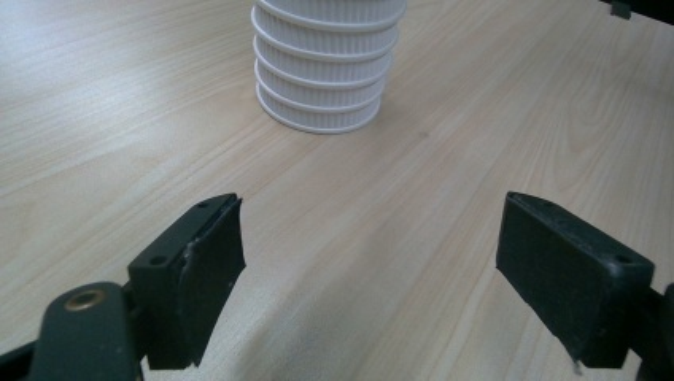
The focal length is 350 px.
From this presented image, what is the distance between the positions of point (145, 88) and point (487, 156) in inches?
8.22

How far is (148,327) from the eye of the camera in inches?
2.56

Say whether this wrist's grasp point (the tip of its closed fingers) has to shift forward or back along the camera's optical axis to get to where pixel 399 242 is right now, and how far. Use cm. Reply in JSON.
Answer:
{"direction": "forward", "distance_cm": 4.7}

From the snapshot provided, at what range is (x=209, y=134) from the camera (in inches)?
7.43

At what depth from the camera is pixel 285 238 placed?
15.4cm

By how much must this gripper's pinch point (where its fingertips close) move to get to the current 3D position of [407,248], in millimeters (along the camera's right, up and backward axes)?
(23, -19, -45)

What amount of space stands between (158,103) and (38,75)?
0.073m

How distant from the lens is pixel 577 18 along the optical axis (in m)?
0.374

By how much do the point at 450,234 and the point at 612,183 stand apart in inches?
4.75

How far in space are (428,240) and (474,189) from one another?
0.047 meters

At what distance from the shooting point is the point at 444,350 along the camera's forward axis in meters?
0.132

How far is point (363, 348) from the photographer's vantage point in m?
0.129

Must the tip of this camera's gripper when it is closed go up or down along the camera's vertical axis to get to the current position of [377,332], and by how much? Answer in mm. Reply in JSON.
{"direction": "down", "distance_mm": 47}

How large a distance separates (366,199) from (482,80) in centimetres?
15.8

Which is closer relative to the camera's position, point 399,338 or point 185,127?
point 399,338

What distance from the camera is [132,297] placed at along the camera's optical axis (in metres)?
0.065

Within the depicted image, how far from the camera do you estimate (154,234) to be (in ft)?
0.483

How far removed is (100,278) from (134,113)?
0.099 m

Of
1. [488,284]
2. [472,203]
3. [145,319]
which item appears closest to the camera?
[145,319]

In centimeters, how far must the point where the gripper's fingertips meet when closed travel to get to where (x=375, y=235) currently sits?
5.0

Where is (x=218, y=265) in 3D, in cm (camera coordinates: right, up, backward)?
(-2.8, -1.8, -8.1)

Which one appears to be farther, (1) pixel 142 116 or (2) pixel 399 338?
(1) pixel 142 116

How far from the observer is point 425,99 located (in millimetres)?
235

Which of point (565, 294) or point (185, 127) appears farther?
point (185, 127)

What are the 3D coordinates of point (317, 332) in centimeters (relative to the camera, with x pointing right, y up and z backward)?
(-0.8, -5.4, -13.0)

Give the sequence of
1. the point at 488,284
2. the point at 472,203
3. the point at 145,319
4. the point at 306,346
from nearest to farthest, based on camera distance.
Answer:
the point at 145,319 < the point at 306,346 < the point at 488,284 < the point at 472,203

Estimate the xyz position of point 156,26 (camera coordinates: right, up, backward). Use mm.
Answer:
(-133, 122, -252)
